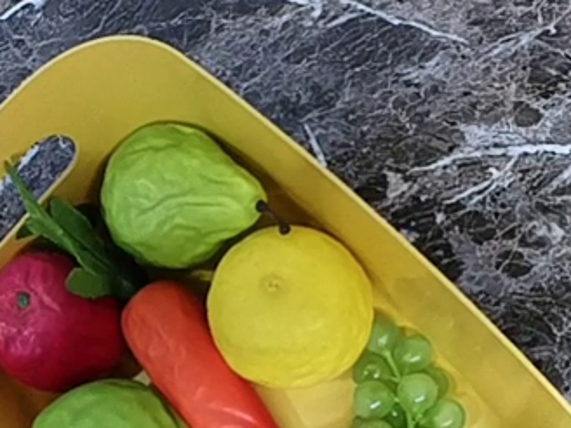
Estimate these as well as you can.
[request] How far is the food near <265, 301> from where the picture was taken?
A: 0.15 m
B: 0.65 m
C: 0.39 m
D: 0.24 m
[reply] D: 0.24 m
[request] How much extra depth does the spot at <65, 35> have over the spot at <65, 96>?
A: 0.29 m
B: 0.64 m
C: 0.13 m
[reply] C: 0.13 m
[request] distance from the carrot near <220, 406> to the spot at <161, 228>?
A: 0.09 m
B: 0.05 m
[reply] A: 0.09 m
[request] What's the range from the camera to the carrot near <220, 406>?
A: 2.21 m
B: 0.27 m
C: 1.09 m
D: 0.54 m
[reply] B: 0.27 m
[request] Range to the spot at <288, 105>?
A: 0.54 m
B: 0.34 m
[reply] B: 0.34 m
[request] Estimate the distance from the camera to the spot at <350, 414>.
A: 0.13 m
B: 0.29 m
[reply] B: 0.29 m
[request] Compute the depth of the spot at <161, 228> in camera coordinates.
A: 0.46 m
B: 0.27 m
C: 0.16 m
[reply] B: 0.27 m
